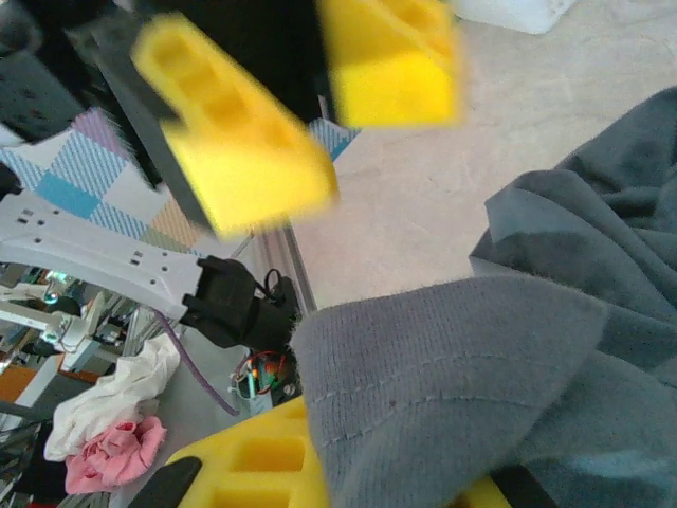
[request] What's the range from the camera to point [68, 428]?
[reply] 65.9 centimetres.
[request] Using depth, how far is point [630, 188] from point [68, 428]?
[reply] 79.9 centimetres.
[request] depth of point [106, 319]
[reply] 128.6 centimetres.
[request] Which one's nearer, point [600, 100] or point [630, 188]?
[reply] Point [630, 188].
